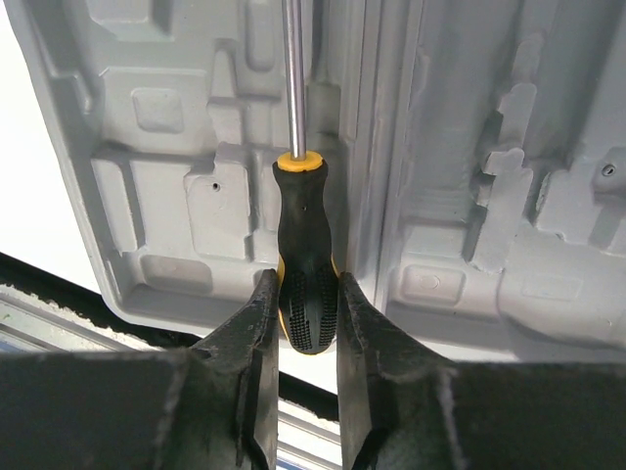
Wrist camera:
Does the part of the grey hinged plastic tool case at [468, 119] lie within pixel columns width / 2 to width? Answer: yes
Compared with the spot now at the image centre, does the grey hinged plastic tool case at [468, 119] slip out of the picture later or earlier when the camera turns right? Answer: later
